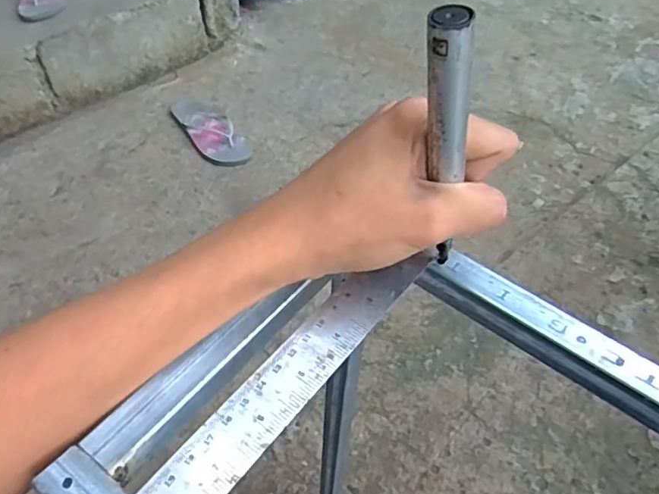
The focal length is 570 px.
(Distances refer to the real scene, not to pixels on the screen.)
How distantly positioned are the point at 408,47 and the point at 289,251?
4.469 feet

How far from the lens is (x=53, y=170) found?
1.185 meters

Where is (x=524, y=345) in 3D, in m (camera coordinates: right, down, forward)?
(0.096, 0.049, 0.279)

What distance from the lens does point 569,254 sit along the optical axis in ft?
3.503

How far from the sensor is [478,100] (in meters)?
1.352

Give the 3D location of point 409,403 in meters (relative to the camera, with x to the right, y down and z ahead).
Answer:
(0.125, 0.243, 0.880)

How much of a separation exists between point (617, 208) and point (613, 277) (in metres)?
0.175

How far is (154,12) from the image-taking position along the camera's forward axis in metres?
1.273

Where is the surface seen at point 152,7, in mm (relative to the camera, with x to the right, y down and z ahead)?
(-393, -530, 1265)

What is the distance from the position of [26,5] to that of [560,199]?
1183mm

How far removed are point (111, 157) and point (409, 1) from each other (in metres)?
0.951

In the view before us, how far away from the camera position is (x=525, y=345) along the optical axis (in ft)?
0.912

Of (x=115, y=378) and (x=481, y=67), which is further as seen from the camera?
(x=481, y=67)

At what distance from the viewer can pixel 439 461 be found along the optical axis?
0.824 m

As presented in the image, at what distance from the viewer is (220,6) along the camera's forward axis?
4.494 ft

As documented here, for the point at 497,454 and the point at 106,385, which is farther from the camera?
the point at 497,454

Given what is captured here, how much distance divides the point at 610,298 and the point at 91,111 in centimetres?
113.6

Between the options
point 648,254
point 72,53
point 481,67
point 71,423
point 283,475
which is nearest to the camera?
point 71,423

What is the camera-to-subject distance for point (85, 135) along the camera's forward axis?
4.078ft

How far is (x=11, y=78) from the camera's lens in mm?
1148

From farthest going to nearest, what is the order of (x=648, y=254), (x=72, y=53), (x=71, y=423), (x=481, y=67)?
(x=481, y=67) → (x=72, y=53) → (x=648, y=254) → (x=71, y=423)

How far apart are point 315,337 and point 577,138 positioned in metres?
1.195

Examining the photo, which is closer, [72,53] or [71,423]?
[71,423]
